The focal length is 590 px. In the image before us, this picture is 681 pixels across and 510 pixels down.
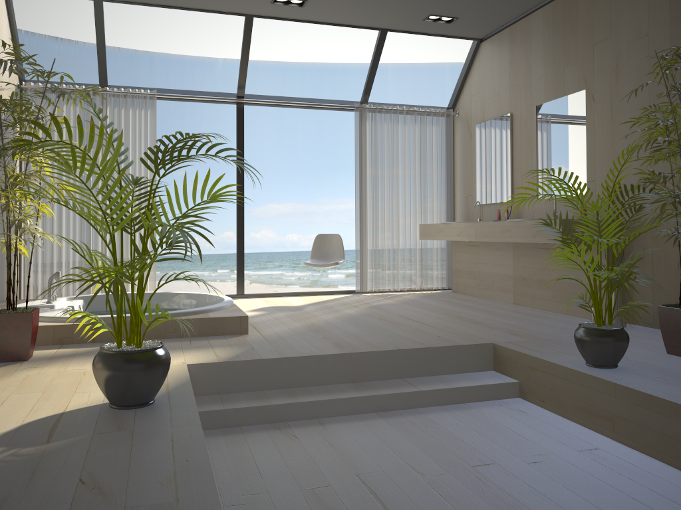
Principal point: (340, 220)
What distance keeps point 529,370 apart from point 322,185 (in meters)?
13.7

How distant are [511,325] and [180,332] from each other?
2.35 metres

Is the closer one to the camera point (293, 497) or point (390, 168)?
point (293, 497)

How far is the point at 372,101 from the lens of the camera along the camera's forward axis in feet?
55.4

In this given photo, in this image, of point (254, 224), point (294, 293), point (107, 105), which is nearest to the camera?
point (107, 105)

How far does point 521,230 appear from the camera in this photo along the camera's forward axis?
4.75m

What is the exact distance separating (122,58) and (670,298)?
14.7 m

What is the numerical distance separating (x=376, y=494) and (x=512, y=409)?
4.21 feet

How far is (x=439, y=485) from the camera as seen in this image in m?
2.21

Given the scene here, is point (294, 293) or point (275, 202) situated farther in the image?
point (275, 202)

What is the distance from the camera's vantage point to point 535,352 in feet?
10.9

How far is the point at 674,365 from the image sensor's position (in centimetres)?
300

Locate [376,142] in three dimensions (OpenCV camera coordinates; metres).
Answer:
(0.40, -0.86, 6.51)

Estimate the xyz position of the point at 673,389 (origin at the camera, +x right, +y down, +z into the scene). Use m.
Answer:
(1.44, 0.74, 2.55)

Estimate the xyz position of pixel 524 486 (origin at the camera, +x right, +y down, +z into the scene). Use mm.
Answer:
(687, 998, 2200)

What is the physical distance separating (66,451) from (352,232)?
49.1 ft

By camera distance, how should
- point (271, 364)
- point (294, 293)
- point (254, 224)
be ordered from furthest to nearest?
1. point (254, 224)
2. point (294, 293)
3. point (271, 364)

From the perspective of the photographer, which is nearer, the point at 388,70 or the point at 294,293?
the point at 294,293

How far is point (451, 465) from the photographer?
7.87 feet

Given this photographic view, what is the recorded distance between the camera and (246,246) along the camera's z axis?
1638 cm

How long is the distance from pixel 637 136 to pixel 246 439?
3441 millimetres

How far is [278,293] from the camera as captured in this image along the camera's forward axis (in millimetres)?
6257

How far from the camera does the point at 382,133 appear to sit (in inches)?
257
